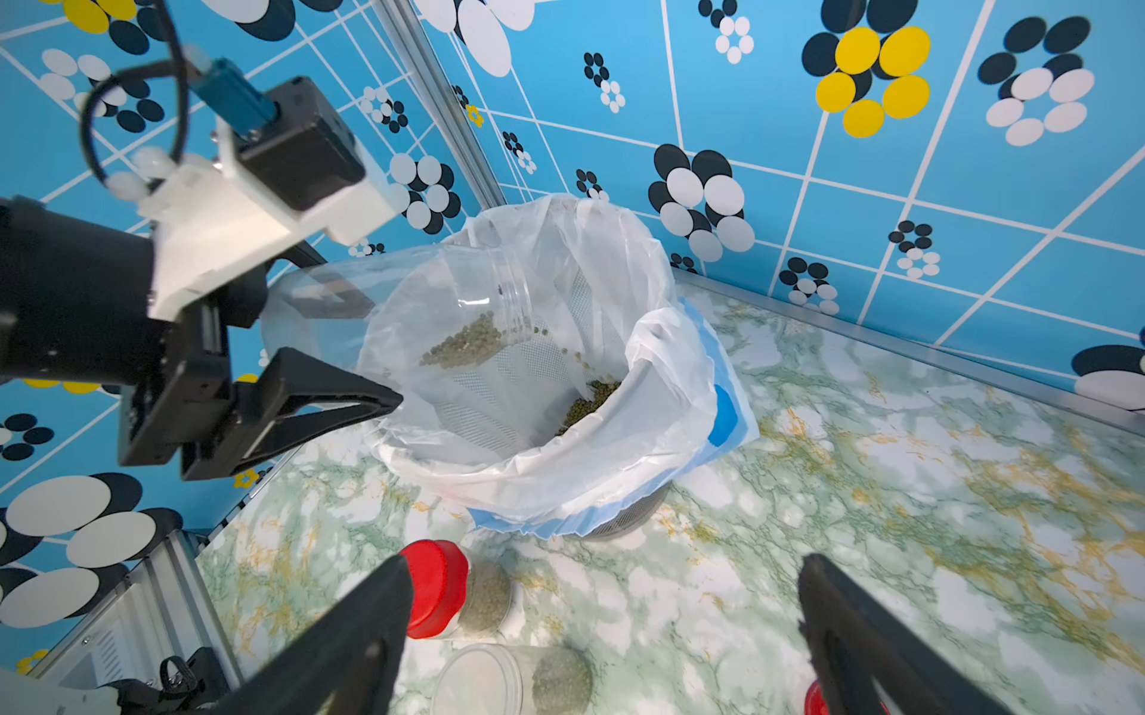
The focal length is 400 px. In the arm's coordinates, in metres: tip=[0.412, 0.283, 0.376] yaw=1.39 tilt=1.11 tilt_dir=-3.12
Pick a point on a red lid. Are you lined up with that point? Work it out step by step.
Red lid: at (435, 597)
Where the gripper would land if it went straight down: (739, 629)
Gap right in the image ≈ -0.249 m
Gap up in the image ≈ 0.020 m
Image right, in the arm's axes = (cos(yaw), sin(yaw)) = (cos(1.39), sin(1.39)) = (0.180, 0.984)
Image up, in the arm's axes = (-sin(yaw), cos(yaw)) = (-0.984, 0.180)
Move = gap right × image right + gap up × image up = -0.249 × (0.180, 0.984) + 0.020 × (-0.984, 0.180) = (-0.065, -0.241) m
Goal = tip + move = (0.412, 0.283) + (-0.065, -0.241) = (0.347, 0.042) m
Distance to move = √((-0.065)² + (-0.241)²) = 0.250 m
Lined up (within 0.02 m)? 0.250 ≥ 0.02, so no
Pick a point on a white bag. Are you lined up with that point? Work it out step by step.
White bag: at (606, 326)
Where the gripper would land if it went straight down: (739, 629)
Gap right in the image ≈ -0.067 m
Gap up in the image ≈ 0.232 m
Image right, in the arm's axes = (cos(yaw), sin(yaw)) = (cos(1.39), sin(1.39)) = (0.180, 0.984)
Image up, in the arm's axes = (-sin(yaw), cos(yaw)) = (-0.984, 0.180)
Move = gap right × image right + gap up × image up = -0.067 × (0.180, 0.984) + 0.232 × (-0.984, 0.180) = (-0.240, -0.024) m
Goal = tip + move = (0.412, 0.283) + (-0.240, -0.024) = (0.172, 0.259) m
Distance to move = √((-0.240)² + (-0.024)²) = 0.241 m
Lined up (within 0.02 m)? 0.241 ≥ 0.02, so no
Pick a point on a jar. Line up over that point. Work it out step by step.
Jar: at (546, 681)
Where the gripper would land if it went straight down: (739, 629)
Gap right in the image ≈ -0.165 m
Gap up in the image ≈ -0.037 m
Image right, in the arm's axes = (cos(yaw), sin(yaw)) = (cos(1.39), sin(1.39)) = (0.180, 0.984)
Image up, in the arm's axes = (-sin(yaw), cos(yaw)) = (-0.984, 0.180)
Move = gap right × image right + gap up × image up = -0.165 × (0.180, 0.984) + (-0.037) × (-0.984, 0.180) = (0.007, -0.169) m
Goal = tip + move = (0.412, 0.283) + (0.007, -0.169) = (0.419, 0.114) m
Distance to move = √(0.007² + (-0.169)²) = 0.169 m
Already lined up (within 0.02 m)? 0.169 ≥ 0.02, so no
